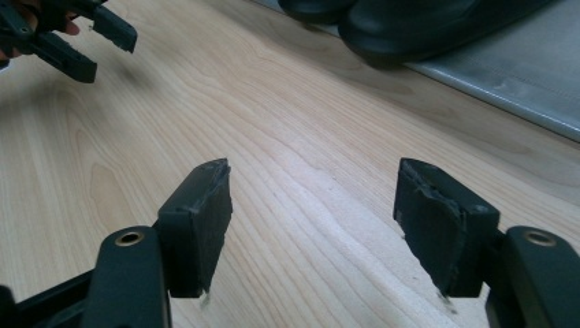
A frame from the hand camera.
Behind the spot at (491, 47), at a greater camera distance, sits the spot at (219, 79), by 0.060 metres.
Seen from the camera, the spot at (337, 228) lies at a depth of 0.177 metres.
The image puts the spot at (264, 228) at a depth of 0.187 metres.
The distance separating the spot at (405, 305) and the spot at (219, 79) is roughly 0.237 metres.
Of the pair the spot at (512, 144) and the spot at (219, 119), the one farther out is the spot at (219, 119).
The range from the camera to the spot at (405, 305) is 0.147 metres.
